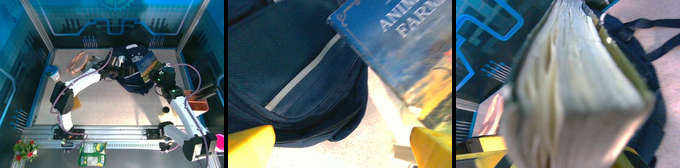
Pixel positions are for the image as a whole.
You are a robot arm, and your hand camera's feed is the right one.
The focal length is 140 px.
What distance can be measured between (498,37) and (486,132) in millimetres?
404

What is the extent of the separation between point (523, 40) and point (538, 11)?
0.449ft

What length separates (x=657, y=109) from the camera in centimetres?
25.0

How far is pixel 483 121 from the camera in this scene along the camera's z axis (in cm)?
71.8

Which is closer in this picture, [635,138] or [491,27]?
[635,138]

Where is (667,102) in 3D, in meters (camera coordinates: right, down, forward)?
(0.190, 0.033, 0.260)

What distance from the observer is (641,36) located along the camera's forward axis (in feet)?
1.14

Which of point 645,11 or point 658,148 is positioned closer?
point 658,148

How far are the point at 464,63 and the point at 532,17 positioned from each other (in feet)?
1.24

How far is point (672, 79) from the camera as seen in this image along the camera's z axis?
0.27 m

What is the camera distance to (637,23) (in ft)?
1.14

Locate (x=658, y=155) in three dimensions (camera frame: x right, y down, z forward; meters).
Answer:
(0.158, 0.122, 0.239)

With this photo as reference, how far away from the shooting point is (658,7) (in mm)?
350

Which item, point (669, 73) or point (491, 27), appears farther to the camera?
point (491, 27)

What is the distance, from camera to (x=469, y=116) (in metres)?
0.83

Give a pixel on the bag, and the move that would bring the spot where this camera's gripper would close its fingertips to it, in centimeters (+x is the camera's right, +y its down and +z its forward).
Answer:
[645, 70], offset (14.8, -6.4, 17.3)

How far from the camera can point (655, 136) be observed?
0.750 ft

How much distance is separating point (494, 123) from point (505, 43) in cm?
34.4
